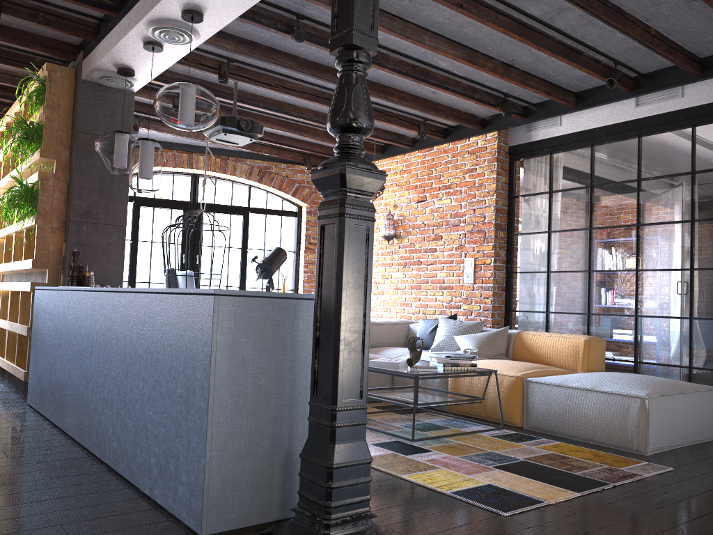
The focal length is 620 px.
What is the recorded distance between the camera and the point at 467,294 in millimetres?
6240

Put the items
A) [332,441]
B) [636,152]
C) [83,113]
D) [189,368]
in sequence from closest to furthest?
1. [332,441]
2. [189,368]
3. [83,113]
4. [636,152]

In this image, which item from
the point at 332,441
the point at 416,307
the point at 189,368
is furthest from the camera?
the point at 416,307

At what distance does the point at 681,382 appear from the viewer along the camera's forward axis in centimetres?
420

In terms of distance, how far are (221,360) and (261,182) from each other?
6.17m

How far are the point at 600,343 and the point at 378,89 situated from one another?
279 centimetres

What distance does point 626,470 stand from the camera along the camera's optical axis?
10.5 feet

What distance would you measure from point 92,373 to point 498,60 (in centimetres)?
359

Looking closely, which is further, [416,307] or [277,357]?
[416,307]

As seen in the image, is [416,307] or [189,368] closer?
[189,368]

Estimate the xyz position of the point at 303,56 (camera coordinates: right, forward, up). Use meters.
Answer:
(-0.41, 4.84, 1.68)

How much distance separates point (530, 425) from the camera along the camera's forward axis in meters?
4.25

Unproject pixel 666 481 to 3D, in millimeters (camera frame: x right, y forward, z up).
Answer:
(1537, 3066, -1040)

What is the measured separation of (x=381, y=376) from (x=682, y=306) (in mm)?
2431

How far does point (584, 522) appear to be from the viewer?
240 centimetres

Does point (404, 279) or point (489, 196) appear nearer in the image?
point (489, 196)

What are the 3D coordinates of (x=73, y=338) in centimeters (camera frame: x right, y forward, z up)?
(-161, 351, -38)

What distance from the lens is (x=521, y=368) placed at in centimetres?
455

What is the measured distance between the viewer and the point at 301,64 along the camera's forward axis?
4838 millimetres

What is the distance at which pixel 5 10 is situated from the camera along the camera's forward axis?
13.2 ft

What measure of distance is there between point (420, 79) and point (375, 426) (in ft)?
8.93

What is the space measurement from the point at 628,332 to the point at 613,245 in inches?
29.3

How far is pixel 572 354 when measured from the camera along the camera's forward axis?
485cm
